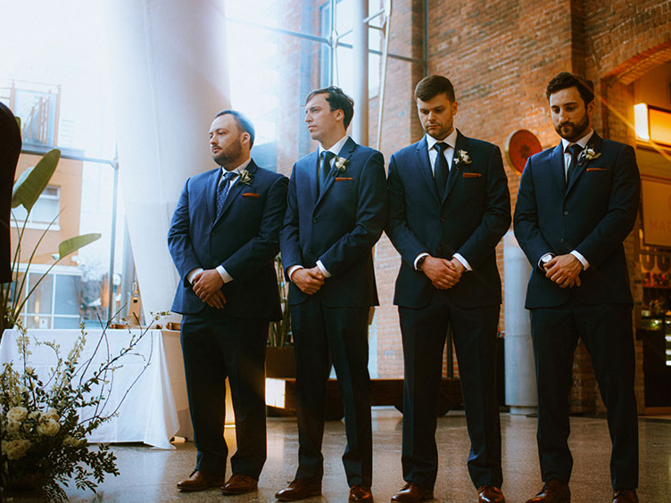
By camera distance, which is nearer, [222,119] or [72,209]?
[222,119]

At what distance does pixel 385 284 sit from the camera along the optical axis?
1086 cm

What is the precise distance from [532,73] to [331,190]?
6.64 metres

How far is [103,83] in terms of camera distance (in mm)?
9319

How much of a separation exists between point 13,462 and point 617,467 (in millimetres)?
2329

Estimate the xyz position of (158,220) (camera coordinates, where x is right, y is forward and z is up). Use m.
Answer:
(-1.13, 4.86, 0.20)

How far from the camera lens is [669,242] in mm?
9881

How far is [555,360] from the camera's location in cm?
290

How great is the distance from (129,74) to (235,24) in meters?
6.04

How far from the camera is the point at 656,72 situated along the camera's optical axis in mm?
9850

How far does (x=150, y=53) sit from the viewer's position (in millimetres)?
4751

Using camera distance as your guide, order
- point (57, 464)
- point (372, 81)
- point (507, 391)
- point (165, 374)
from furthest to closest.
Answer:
point (372, 81) → point (507, 391) → point (165, 374) → point (57, 464)

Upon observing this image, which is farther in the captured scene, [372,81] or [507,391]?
[372,81]

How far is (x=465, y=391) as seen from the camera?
2.96 meters

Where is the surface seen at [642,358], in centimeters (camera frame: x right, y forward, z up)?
(358, 888, -125)

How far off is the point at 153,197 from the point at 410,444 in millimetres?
2620

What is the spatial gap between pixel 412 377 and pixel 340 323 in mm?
351

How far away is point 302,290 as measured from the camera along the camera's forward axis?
304 centimetres

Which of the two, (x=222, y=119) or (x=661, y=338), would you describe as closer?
(x=222, y=119)

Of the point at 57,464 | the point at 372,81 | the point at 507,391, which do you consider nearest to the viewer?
the point at 57,464

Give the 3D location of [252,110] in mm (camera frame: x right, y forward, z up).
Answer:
(-1152, 10517, 1953)

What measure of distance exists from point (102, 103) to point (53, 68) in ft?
2.23

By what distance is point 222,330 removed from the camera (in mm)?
3181
